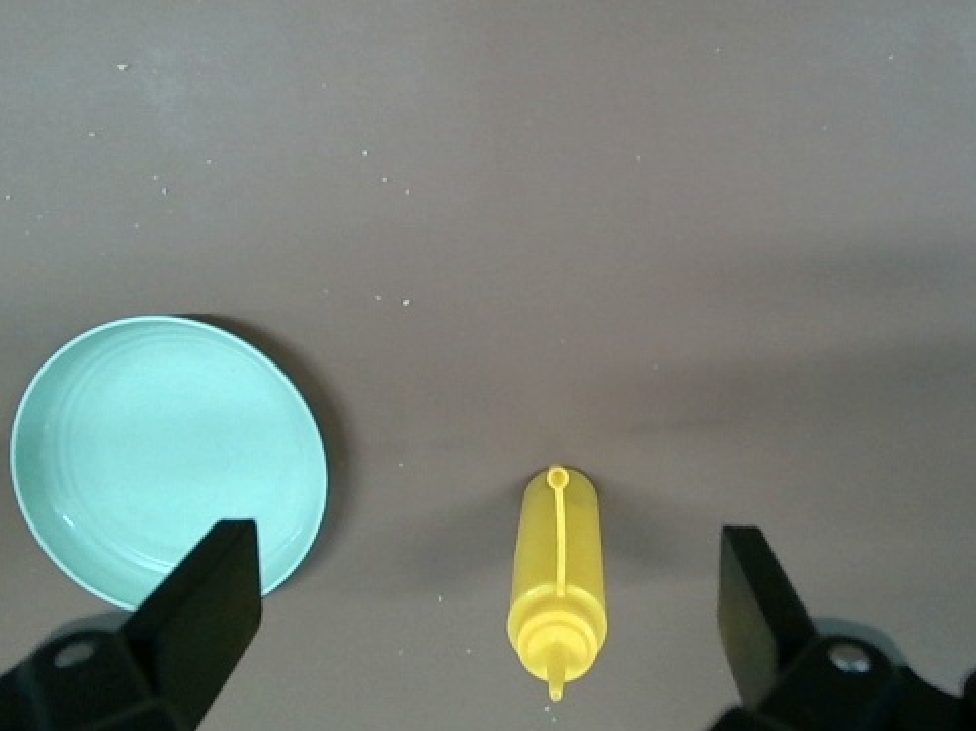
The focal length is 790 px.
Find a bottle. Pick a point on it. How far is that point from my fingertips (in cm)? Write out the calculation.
Where the fingertips would meet: pixel (498, 541), depth ≈ 16.4 cm
Bottle: pixel (557, 578), depth ≈ 38.4 cm
Forward = object depth − fingertip depth = 38.4 − 16.4 = 22.0 cm
Right of the fingertips ≈ 1.5 cm
Down from the fingertips ≈ 9.8 cm
Straight-line distance = √(forward² + right² + down²) = √(22.0² + 1.5² + 9.8²) = 24.1 cm
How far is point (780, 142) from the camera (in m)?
0.472
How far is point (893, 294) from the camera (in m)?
0.483
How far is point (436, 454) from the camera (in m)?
0.506
